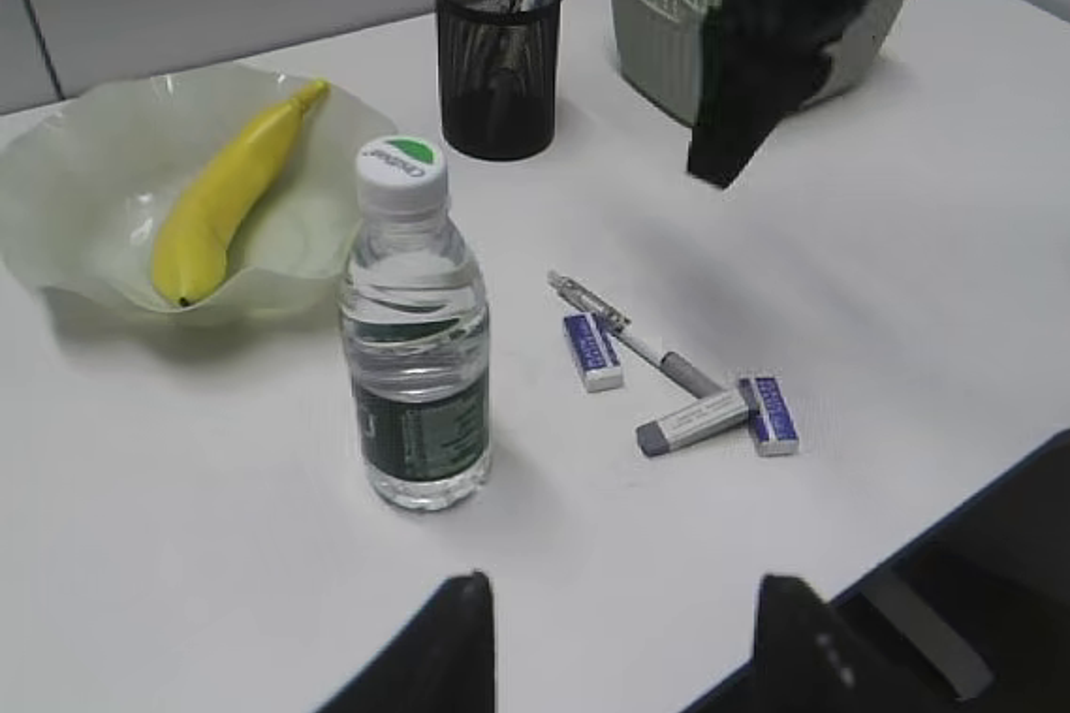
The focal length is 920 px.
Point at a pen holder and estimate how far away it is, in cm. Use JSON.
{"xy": [499, 68], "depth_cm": 57.8}
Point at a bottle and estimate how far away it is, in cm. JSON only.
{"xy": [414, 333], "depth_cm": 34.6}
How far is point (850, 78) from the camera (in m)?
0.714
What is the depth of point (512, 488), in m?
0.437
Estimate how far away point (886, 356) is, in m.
0.524
